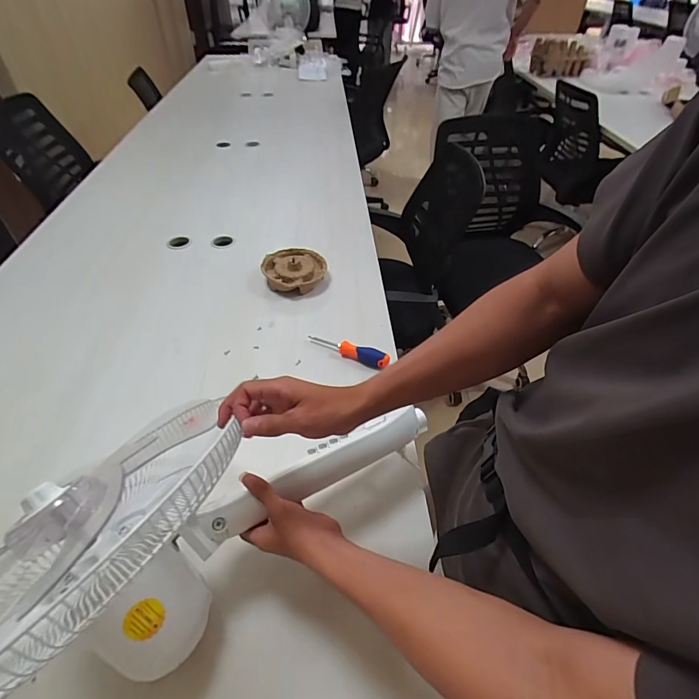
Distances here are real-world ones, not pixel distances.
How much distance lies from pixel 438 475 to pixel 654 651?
0.335 m

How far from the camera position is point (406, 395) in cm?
44.3

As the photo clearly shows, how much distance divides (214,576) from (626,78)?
2.792 meters

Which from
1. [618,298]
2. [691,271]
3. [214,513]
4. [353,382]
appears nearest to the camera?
[691,271]

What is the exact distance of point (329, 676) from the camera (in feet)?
1.635

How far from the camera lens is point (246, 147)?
5.417 ft

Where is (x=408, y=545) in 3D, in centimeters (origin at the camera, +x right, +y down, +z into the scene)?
(8.4, 27.9, 58.2)

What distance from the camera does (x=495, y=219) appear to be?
155.4cm

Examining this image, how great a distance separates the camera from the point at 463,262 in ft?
5.399

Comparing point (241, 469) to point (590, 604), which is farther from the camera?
point (241, 469)

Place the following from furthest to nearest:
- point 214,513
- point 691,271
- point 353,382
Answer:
point 353,382 → point 214,513 → point 691,271

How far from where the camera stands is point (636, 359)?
0.870 ft

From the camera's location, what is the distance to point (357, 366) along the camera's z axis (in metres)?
0.847

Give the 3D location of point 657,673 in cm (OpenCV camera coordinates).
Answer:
(16.3, 17.2, 21.7)

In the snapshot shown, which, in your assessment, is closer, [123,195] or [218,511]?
[218,511]

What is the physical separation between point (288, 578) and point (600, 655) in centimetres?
40.7

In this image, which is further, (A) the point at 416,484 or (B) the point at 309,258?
(B) the point at 309,258

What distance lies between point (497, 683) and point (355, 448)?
321mm

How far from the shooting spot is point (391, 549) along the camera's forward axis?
22.74 inches

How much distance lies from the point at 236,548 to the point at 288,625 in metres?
0.117

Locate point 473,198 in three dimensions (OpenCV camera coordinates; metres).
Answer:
(0.440, -0.535, 1.447)

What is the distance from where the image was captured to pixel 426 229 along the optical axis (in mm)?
1460

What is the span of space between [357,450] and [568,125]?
2.132m
